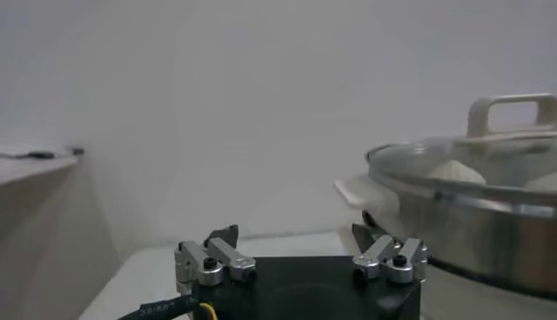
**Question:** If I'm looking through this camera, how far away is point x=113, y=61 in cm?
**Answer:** Point x=113, y=61 sits about 54.1 centimeters away.

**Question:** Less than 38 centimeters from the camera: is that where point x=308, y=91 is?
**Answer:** No.

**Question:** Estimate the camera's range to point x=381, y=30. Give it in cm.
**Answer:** Somewhere near 58.6 centimeters.

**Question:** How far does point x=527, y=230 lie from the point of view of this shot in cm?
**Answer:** Point x=527, y=230 sits about 18.4 centimeters away.

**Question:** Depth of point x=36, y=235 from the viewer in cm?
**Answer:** The camera is 58.0 centimeters from point x=36, y=235.

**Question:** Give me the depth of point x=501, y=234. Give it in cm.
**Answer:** 19.3 centimeters or so.

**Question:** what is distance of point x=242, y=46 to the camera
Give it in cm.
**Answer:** 56.3 centimeters, roughly.

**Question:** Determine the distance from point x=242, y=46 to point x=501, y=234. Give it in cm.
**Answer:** I get 51.6 centimeters.

